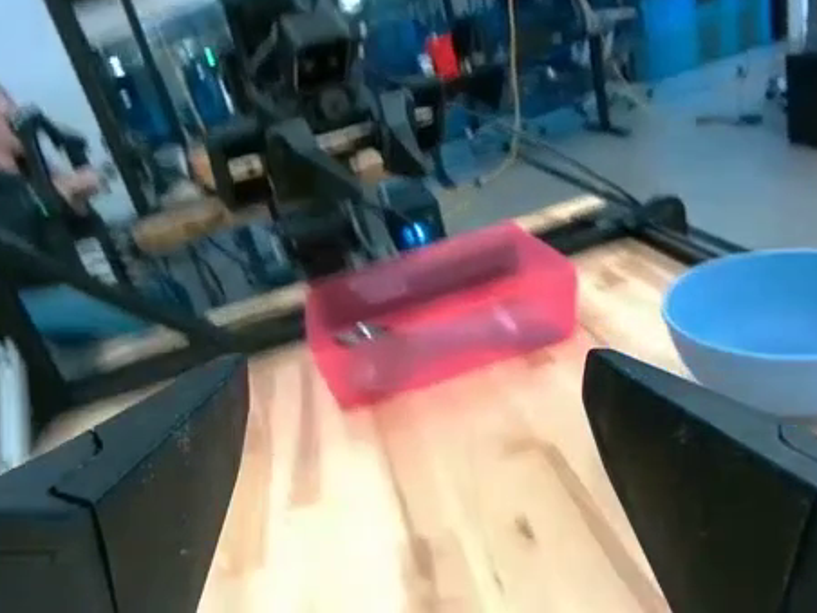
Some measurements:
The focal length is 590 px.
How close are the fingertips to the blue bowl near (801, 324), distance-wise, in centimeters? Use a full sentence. Right now, the blue bowl near (801, 324) is 44.6 cm from the gripper tips.
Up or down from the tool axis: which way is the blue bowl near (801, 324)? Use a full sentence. In the tool frame, the vertical direction toward the blue bowl near (801, 324) is down.
